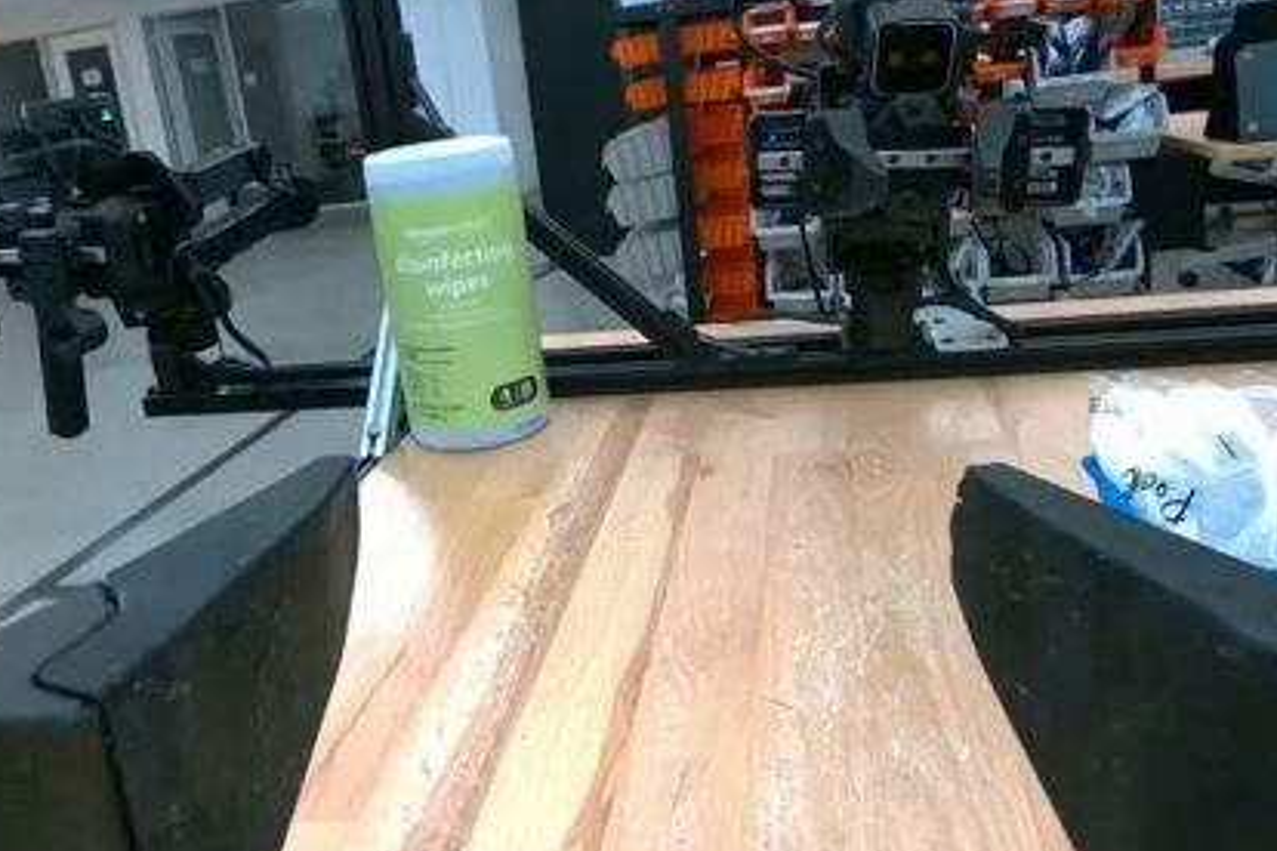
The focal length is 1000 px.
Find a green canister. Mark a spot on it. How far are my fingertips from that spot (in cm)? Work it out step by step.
Where the fingertips would meet: pixel (647, 495), depth ≈ 10.9 cm
Green canister: pixel (445, 211), depth ≈ 66.3 cm
Forward = object depth - fingertip depth = 66.3 - 10.9 = 55.4 cm
Right of the fingertips ≈ -8.0 cm
Down from the fingertips ≈ -9.4 cm
Straight-line distance = √(forward² + right² + down²) = √(55.4² + (-8.0)² + (-9.4)²) = 56.8 cm
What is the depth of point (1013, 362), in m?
0.708
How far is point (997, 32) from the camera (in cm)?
213.2
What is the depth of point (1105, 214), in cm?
211.0
